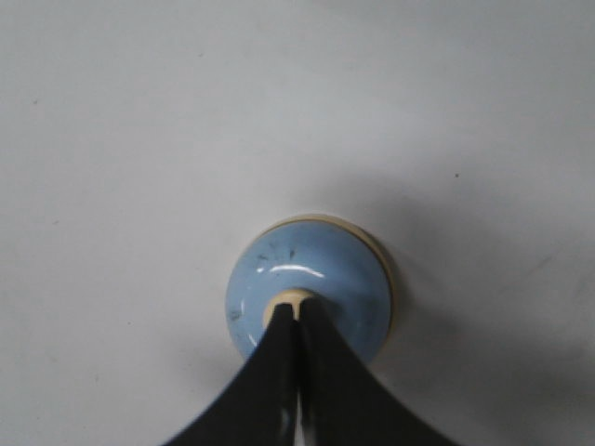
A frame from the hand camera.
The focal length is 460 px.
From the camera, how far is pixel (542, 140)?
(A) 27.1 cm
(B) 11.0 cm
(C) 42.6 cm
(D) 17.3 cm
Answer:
(D)
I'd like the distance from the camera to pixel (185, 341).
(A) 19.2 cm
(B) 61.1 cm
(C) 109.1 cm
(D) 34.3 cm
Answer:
(A)
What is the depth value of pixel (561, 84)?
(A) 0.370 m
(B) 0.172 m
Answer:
(B)
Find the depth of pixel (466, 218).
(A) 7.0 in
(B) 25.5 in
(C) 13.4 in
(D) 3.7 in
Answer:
(A)
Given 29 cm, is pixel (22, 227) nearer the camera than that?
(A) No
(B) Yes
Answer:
(B)
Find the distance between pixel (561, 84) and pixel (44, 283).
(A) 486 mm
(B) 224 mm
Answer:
(B)
